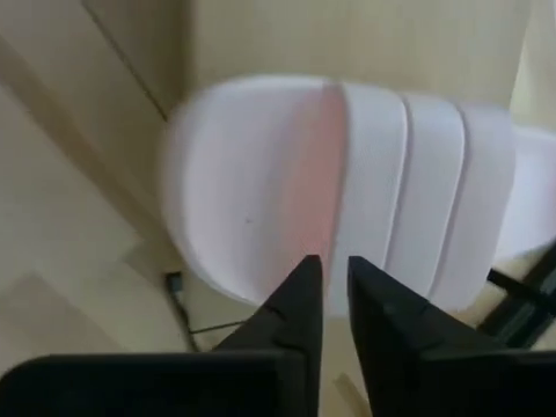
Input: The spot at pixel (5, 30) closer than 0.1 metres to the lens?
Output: No.
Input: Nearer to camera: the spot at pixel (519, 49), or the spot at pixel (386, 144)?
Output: spot at pixel (386, 144)
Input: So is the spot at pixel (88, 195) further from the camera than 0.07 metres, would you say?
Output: Yes.
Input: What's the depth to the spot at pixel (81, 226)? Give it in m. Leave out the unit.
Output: 0.182
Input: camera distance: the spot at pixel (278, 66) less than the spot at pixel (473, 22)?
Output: Yes.
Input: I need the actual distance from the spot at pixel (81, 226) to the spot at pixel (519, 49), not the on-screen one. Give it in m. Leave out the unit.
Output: 0.260
